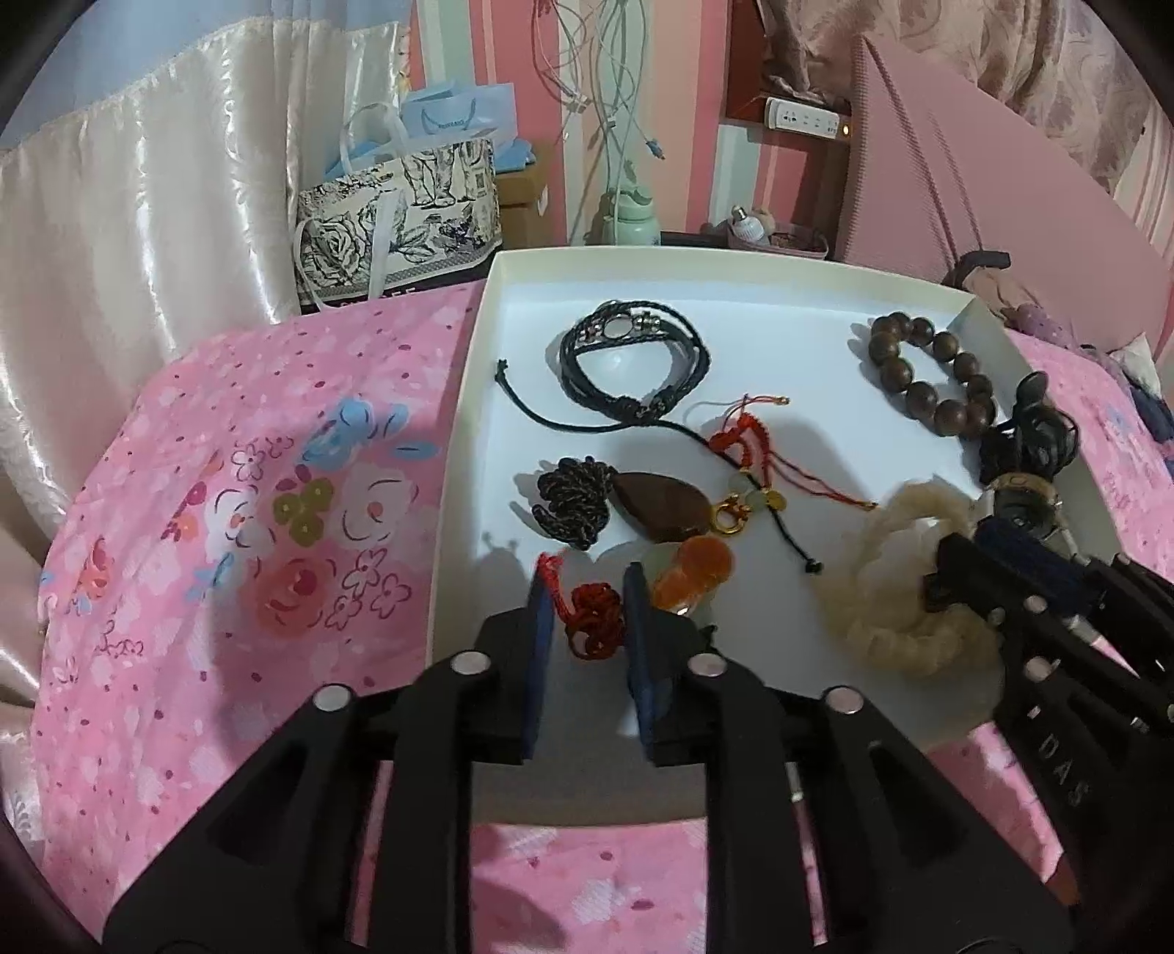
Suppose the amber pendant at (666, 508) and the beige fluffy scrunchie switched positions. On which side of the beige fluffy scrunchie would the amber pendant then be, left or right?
right
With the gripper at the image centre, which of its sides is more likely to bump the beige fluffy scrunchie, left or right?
right
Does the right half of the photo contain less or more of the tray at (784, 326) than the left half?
more
